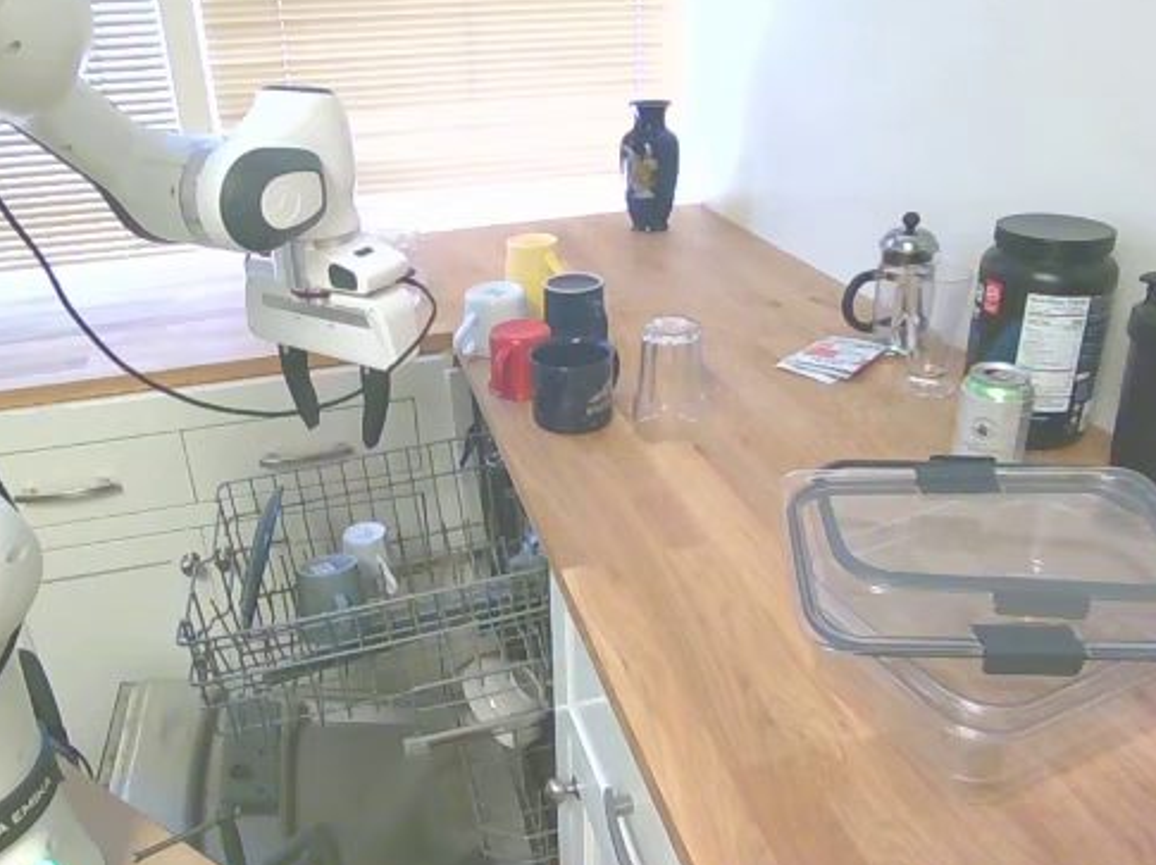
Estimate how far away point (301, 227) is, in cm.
79.5
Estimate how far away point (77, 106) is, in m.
0.73
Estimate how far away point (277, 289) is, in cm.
92.2
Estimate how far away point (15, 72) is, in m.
0.58
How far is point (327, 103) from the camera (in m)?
0.82
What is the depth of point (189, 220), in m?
0.77
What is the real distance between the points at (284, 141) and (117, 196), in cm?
15.0
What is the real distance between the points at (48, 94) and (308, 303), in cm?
34.0
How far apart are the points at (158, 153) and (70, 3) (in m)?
0.21
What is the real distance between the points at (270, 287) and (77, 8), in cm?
36.7
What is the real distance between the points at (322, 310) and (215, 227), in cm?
16.4
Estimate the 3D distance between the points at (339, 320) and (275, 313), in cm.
8.9
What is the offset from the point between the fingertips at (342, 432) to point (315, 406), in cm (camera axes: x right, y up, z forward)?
-3.1, 2.7, 1.8
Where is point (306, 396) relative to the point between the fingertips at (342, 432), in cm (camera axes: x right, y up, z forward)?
-3.8, 3.7, 0.3
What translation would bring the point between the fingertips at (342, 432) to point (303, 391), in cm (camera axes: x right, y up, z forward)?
-4.0, 4.2, -0.1
